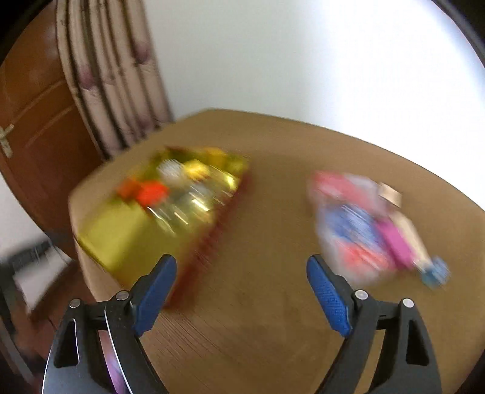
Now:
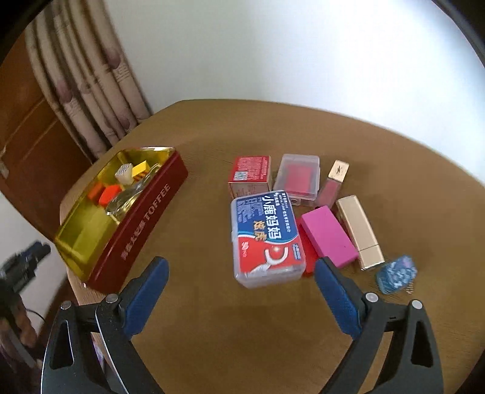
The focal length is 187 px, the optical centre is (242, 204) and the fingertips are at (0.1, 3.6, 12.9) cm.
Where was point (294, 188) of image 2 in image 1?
[366, 207]
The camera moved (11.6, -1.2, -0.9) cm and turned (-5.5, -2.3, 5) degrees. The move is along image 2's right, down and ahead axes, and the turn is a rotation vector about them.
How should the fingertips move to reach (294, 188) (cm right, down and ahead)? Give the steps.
Same point in image 1: (366, 207)
Lens distortion: too large to triangulate
Estimated depth: about 21.9 cm
Right of the camera = (x - centre x) * depth / focal length = (294 - 242) * 21.9 / 187 = 6.1 cm
Down from the camera = (y - centre y) * depth / focal length = (188 - 204) * 21.9 / 187 = -1.9 cm
Offset = (right, down, depth) - fingertips = (6.1, -1.9, 21.9) - (0.1, 3.6, 12.9) = (6.0, -5.5, 9.0) cm
If I closed now, would that point be between the fingertips? no
